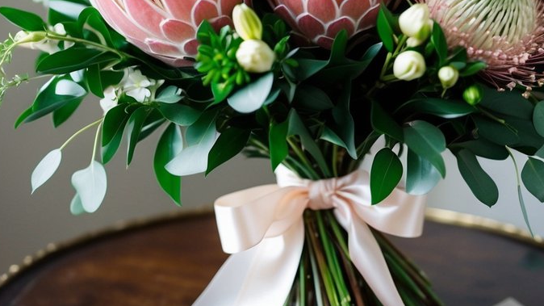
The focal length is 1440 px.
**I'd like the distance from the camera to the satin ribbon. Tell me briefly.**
The satin ribbon sits 1067 millimeters from the camera.

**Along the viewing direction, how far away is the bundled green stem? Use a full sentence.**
The z-distance from the camera to the bundled green stem is 1063 millimeters.

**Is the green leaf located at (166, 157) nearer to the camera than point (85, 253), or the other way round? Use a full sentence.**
Of point (85, 253) and the green leaf located at (166, 157), the camera is closer to the green leaf located at (166, 157).

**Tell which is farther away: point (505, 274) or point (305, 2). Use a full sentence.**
In terms of distance to the camera, between point (505, 274) and point (305, 2) the larger belongs to point (505, 274).

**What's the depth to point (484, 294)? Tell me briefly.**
Point (484, 294) has a depth from the camera of 1220 millimeters.

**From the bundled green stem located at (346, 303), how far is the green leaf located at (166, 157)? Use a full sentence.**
Measured in 3D, the distance from the bundled green stem located at (346, 303) to the green leaf located at (166, 157) is 193 millimeters.

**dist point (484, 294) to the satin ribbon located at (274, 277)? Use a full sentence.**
Point (484, 294) and the satin ribbon located at (274, 277) are 236 millimeters apart.

